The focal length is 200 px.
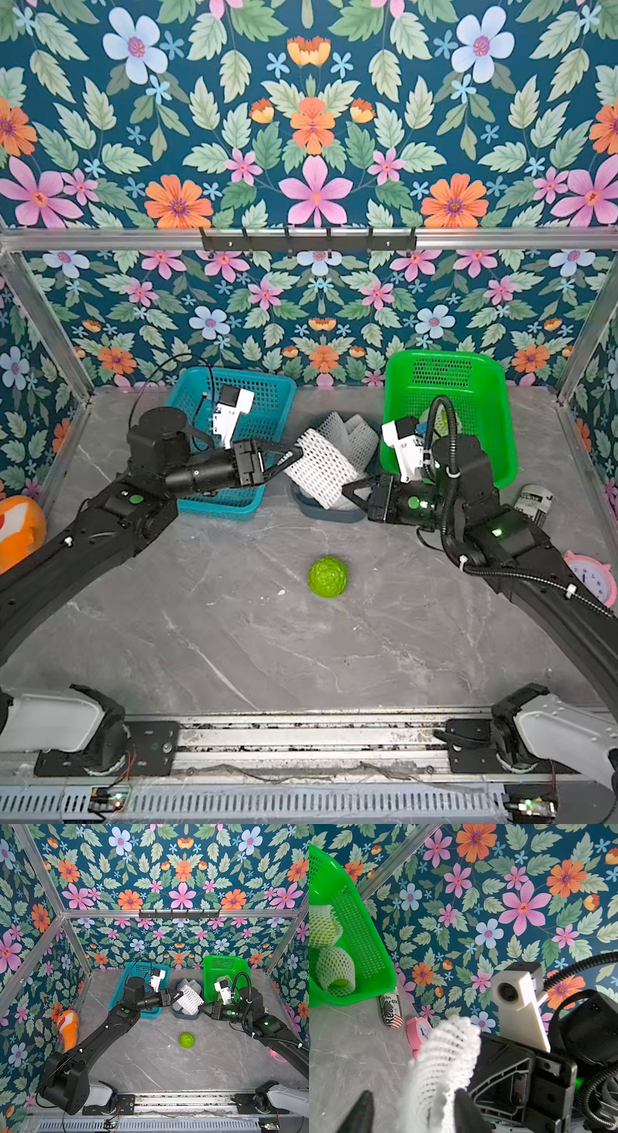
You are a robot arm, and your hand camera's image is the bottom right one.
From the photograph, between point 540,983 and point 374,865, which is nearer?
point 540,983

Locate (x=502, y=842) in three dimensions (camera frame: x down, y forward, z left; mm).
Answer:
(-364, 624, -101)

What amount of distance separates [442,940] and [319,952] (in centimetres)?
40.3

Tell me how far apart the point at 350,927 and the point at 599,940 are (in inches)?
26.98

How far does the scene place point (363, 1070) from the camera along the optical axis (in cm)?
39.2

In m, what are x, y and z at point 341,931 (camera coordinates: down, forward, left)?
(-0.102, 0.409, 0.280)

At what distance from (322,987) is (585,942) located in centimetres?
69.3

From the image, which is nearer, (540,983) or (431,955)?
(540,983)

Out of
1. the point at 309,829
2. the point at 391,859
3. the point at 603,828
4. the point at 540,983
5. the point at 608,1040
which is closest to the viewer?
the point at 540,983

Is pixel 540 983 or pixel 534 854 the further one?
pixel 534 854

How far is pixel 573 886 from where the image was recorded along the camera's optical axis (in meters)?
0.628

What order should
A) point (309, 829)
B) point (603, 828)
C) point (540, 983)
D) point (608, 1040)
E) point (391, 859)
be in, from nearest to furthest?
point (540, 983)
point (608, 1040)
point (309, 829)
point (603, 828)
point (391, 859)

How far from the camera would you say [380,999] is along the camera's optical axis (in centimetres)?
54.1

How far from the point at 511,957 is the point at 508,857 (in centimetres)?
27.2

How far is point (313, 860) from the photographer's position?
422 mm

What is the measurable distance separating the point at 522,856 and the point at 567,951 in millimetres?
283

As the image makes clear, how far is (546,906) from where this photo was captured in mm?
646

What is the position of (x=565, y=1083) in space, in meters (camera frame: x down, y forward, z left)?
(0.084, 0.191, -0.083)

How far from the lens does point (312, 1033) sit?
31.7 cm

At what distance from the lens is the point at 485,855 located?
637 millimetres

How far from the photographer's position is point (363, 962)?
498mm

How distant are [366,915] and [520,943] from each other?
0.467 metres

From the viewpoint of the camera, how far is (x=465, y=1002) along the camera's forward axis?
0.740 m
